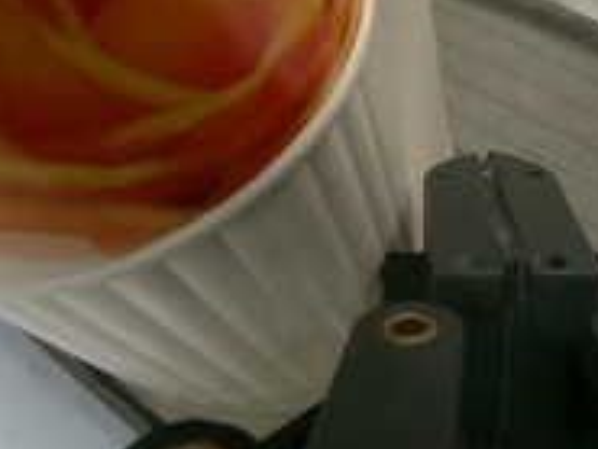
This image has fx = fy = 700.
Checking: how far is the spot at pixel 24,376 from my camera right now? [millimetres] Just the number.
189
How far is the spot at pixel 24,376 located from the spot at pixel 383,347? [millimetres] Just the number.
143
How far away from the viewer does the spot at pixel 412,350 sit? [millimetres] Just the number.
68
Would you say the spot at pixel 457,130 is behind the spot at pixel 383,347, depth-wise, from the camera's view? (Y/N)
Y
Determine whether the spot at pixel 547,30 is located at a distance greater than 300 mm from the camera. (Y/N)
N
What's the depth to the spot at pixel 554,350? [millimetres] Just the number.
77
